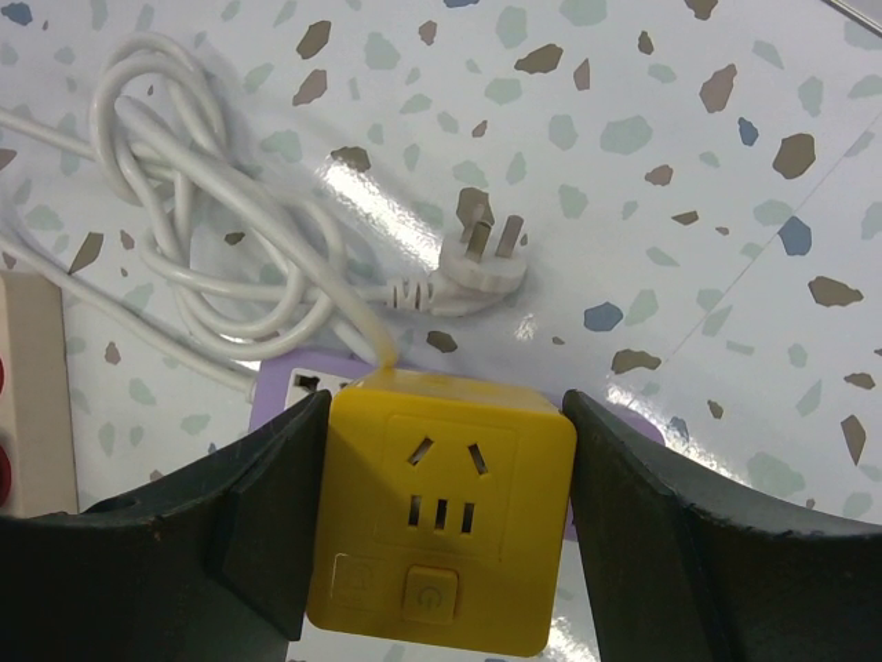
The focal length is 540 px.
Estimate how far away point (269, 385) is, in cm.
21.7
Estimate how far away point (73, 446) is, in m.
0.266
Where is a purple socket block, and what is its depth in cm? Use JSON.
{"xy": [273, 378], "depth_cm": 21.6}
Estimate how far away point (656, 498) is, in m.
0.080
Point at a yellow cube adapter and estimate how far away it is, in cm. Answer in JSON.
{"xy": [445, 482], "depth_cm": 12.1}
